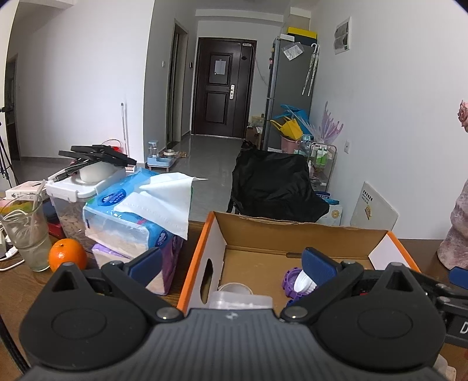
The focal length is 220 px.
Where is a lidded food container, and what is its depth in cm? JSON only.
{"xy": [76, 198], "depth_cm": 24.0}
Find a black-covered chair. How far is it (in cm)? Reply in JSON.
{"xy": [275, 185], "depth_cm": 137.3}
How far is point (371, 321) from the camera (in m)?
0.047
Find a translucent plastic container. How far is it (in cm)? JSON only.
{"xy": [240, 300], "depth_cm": 20.0}
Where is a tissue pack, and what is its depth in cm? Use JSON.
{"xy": [137, 211], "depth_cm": 22.7}
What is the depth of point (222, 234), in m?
0.354
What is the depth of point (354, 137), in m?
1.421
